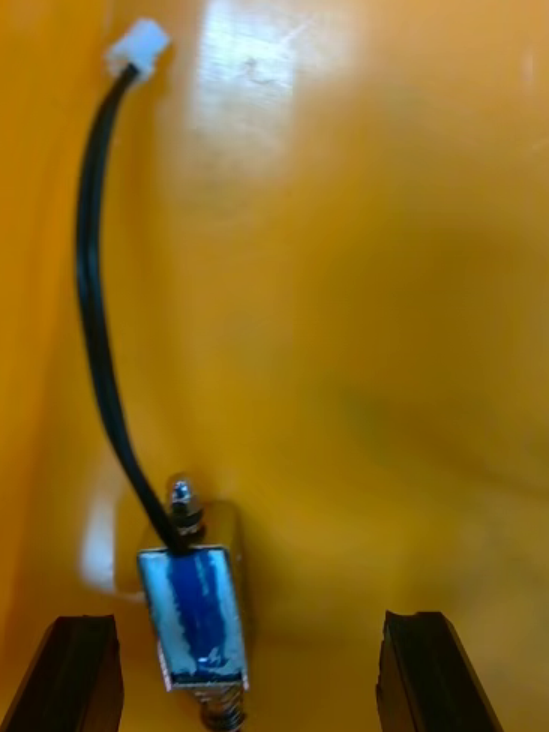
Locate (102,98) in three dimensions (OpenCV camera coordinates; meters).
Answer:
(-0.025, -0.039, 0.085)

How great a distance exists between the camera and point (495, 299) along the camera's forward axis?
9.3cm

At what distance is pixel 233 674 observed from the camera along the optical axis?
0.103 meters

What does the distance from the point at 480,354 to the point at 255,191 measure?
44 millimetres

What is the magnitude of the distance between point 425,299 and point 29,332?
0.204ft

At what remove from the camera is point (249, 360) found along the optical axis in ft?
0.322

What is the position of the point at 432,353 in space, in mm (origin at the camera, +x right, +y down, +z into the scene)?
(26, -2, 96)

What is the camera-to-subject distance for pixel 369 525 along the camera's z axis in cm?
10.7

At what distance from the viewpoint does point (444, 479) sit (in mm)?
103

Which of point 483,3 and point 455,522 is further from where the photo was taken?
point 455,522

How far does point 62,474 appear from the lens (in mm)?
107

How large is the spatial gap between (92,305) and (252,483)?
4.2 centimetres

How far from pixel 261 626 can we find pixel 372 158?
88mm

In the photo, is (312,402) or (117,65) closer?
(117,65)

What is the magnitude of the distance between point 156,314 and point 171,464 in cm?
2.7

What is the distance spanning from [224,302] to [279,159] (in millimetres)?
24

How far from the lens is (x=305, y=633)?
11.5cm

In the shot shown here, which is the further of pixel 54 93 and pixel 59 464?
pixel 59 464

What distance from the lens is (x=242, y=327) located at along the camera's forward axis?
0.096 m

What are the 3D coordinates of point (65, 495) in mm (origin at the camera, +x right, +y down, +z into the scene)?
(-39, 24, 108)

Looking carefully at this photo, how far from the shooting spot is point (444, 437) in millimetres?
101
